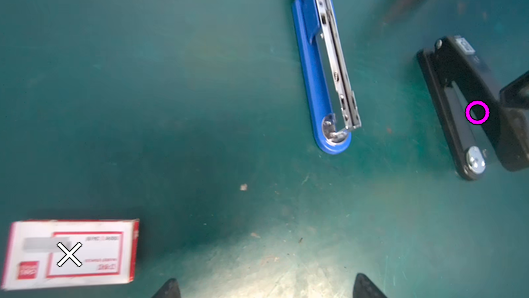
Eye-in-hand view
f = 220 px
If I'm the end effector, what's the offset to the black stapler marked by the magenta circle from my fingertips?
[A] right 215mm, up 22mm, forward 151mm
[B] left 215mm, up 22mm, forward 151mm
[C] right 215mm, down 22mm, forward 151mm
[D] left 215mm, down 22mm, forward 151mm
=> A
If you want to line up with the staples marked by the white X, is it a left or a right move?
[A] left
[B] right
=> A
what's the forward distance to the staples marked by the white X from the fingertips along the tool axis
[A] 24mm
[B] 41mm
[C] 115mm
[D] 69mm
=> B
